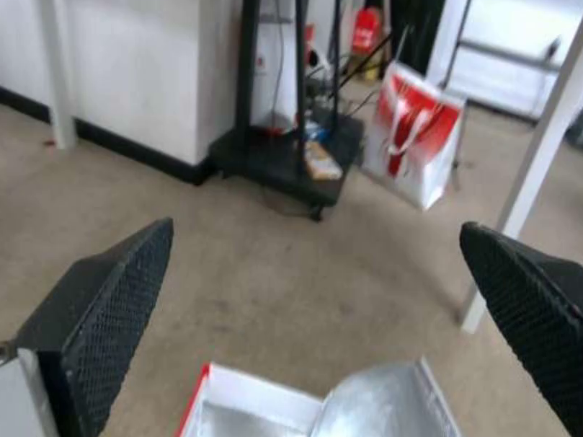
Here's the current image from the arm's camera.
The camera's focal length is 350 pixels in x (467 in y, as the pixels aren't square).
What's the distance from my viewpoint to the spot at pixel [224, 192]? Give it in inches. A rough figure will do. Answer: I'd say 41 in.
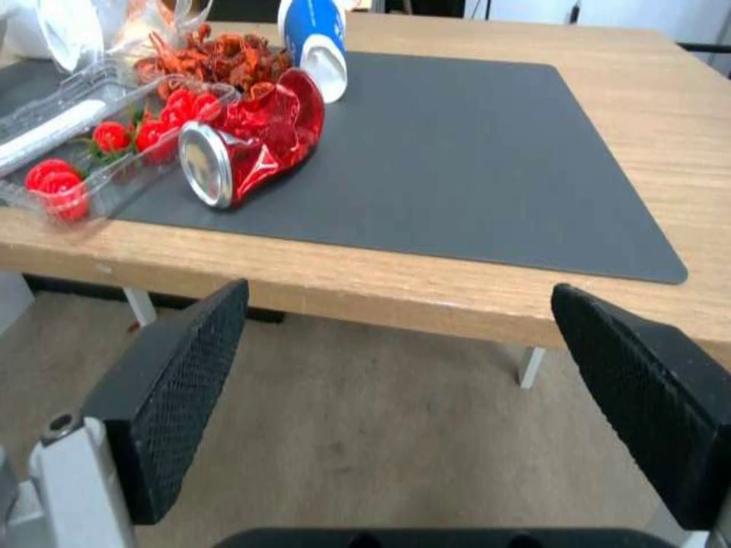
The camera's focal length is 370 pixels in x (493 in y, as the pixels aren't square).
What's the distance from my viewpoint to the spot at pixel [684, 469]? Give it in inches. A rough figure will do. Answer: I'd say 3 in.
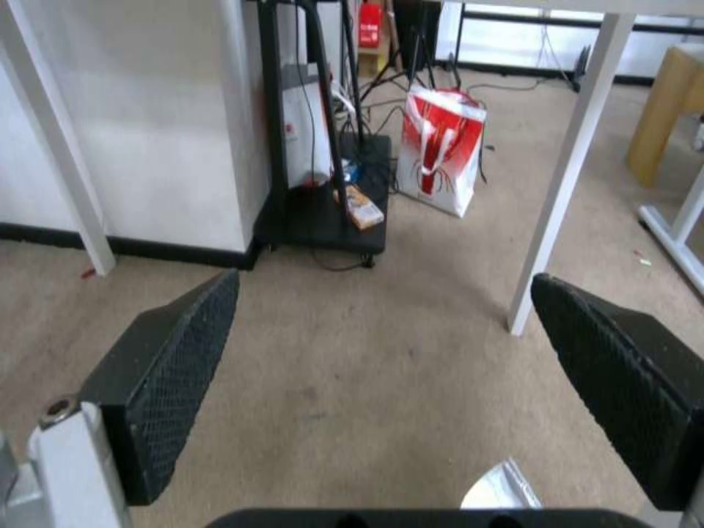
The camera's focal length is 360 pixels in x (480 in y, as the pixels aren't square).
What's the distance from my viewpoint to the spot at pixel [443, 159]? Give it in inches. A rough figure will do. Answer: I'd say 49 in.
